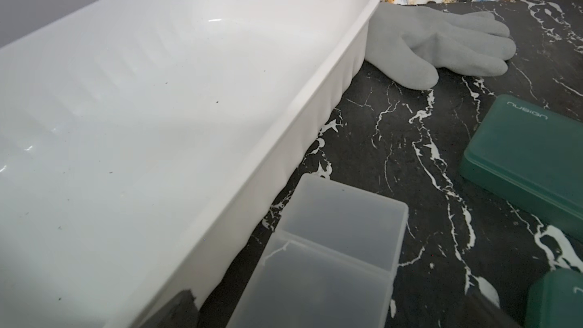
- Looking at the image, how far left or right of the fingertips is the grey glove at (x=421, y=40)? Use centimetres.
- For the grey glove at (x=421, y=40): 9.1 cm right.
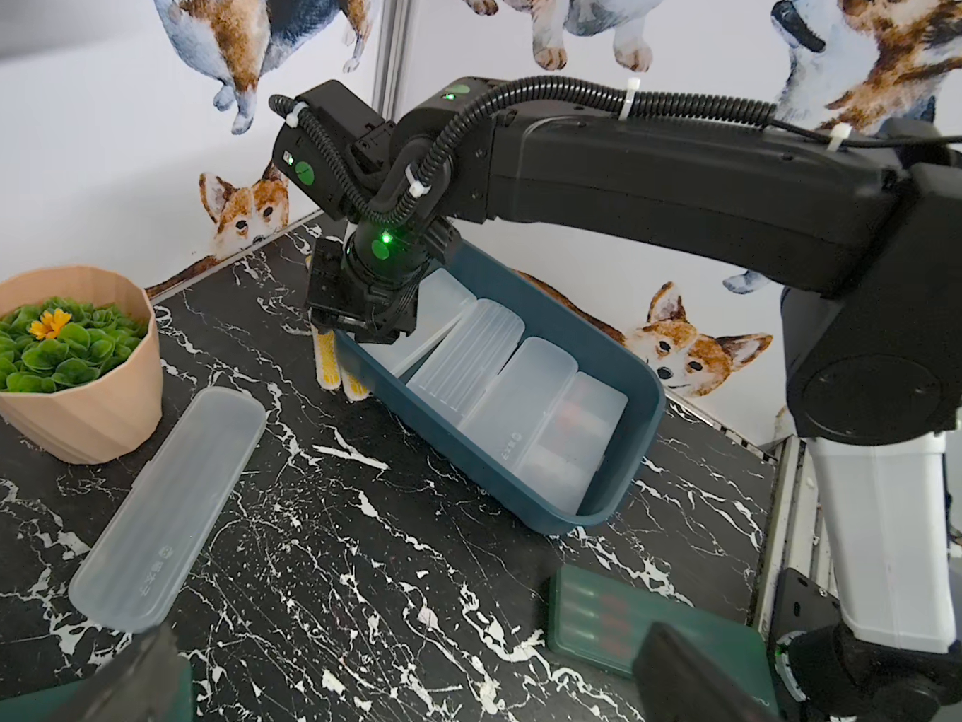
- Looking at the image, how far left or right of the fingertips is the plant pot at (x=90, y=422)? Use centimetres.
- For the plant pot at (x=90, y=422): 25.6 cm left.
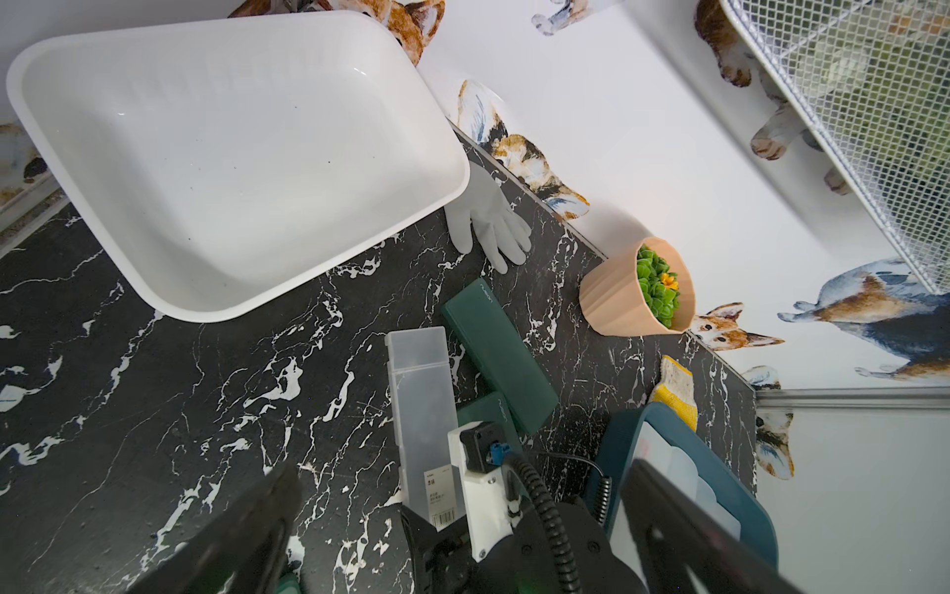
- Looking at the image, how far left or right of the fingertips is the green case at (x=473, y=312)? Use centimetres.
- For the green case at (x=473, y=312): 1.2 cm right.
